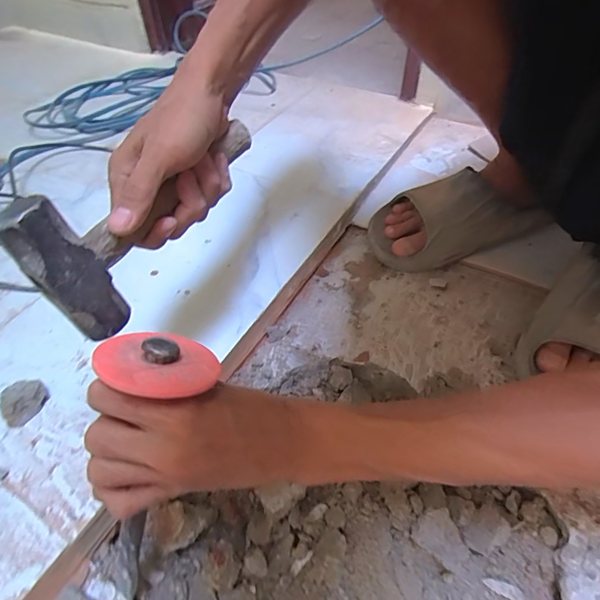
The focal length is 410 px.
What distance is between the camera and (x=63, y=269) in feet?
0.834

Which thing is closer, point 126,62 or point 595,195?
point 595,195

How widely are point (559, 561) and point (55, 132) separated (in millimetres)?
961

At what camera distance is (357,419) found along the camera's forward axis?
0.271 metres

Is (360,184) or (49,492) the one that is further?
(360,184)

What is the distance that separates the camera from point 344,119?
800 mm

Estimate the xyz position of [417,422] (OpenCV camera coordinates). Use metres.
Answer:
(0.074, 0.078, 0.262)

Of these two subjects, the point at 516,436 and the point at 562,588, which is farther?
the point at 562,588

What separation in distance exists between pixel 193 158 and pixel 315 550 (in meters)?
0.349

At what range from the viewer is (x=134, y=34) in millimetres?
1024

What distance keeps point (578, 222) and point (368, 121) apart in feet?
1.453

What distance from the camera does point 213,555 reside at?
34.8 cm

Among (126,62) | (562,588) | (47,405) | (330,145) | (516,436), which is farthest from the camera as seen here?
(126,62)

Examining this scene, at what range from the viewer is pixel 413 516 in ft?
1.179

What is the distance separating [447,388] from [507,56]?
322 millimetres

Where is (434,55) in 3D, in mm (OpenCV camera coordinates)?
(124, -226, 384)

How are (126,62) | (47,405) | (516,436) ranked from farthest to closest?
(126,62) > (47,405) > (516,436)

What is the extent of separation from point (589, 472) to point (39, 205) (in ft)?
1.141

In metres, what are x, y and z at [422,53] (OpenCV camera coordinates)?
(0.113, -0.228, 0.385)

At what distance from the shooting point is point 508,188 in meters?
0.532

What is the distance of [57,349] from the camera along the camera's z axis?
0.440 m

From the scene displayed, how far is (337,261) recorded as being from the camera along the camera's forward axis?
22.77 inches

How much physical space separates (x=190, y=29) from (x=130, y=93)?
261mm
